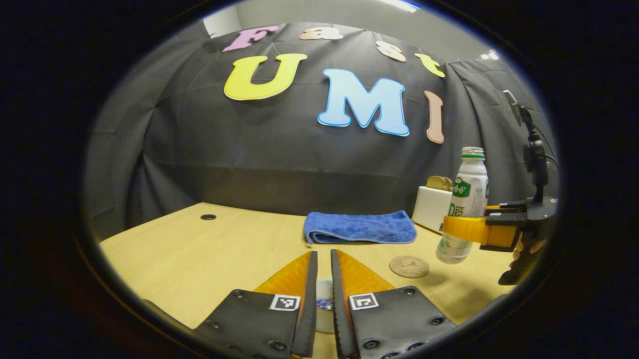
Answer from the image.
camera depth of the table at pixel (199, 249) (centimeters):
26
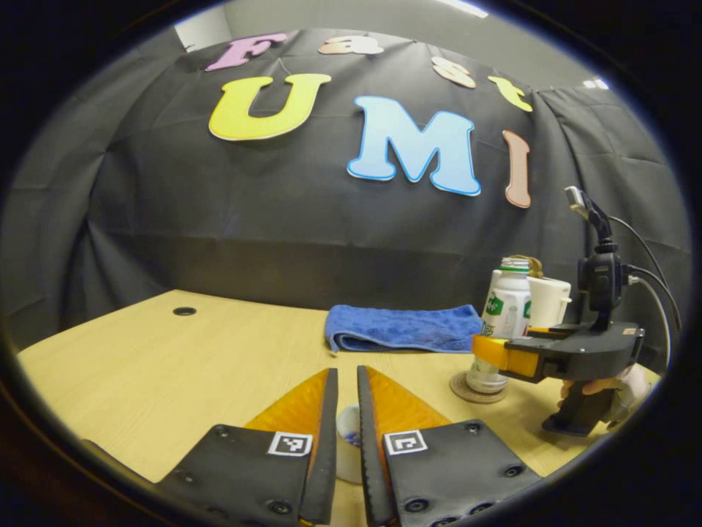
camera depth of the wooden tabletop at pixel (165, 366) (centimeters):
23
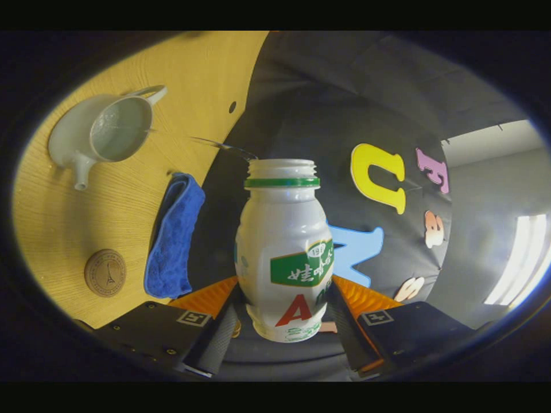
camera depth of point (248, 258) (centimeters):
9
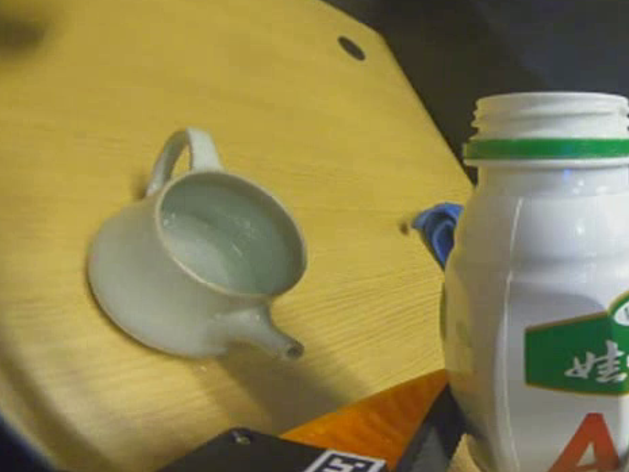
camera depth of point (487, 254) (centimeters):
9
